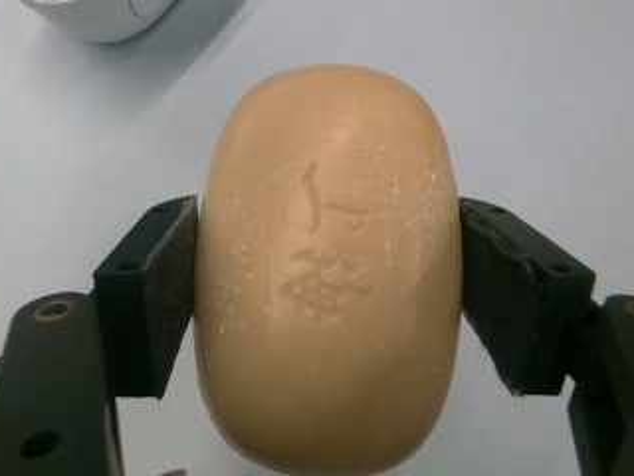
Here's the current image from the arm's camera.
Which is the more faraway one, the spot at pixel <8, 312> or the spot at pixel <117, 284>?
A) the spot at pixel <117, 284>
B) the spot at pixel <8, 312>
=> B
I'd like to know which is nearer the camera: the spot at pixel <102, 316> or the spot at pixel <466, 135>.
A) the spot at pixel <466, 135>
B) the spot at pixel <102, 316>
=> B
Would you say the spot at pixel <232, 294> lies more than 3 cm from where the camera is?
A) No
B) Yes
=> B
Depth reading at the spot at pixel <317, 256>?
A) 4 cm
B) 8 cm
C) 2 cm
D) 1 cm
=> B
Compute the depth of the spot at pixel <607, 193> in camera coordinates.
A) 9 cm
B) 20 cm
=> B
